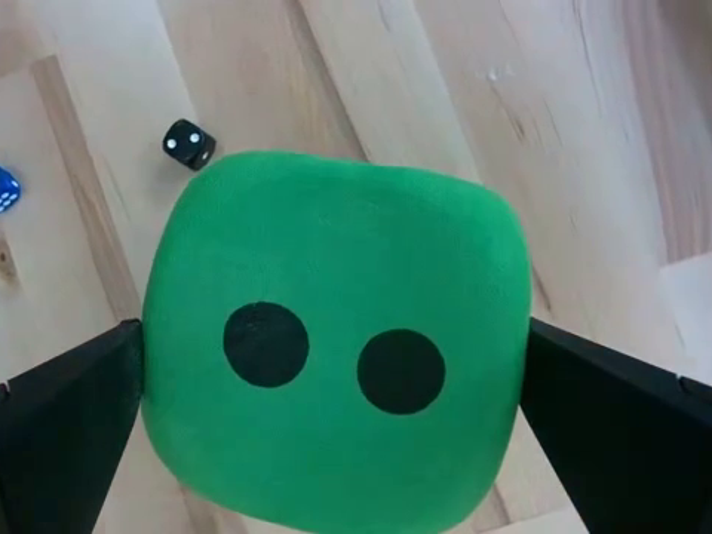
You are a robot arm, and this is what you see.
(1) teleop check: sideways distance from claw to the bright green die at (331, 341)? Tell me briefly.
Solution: 0.004 metres to the left or so.
